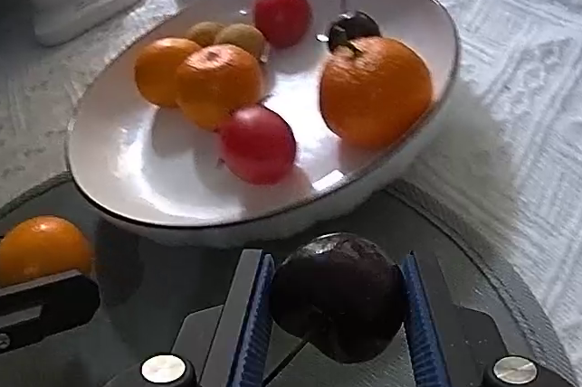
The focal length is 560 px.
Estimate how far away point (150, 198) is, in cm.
22.1
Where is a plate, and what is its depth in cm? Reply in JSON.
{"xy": [149, 169], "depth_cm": 23.9}
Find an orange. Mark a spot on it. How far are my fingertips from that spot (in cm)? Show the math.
Where the fingertips would meet: pixel (339, 271), depth ≈ 12.9 cm
Orange: pixel (376, 88), depth ≈ 19.8 cm
Forward = object depth - fingertip depth = 19.8 - 12.9 = 6.9 cm
Right of the fingertips ≈ 1.4 cm
Down from the fingertips ≈ -4.7 cm
Straight-line distance = √(forward² + right² + down²) = √(6.9² + 1.4² + (-4.7)²) = 8.5 cm
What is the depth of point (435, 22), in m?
0.24
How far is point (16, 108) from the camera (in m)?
0.33
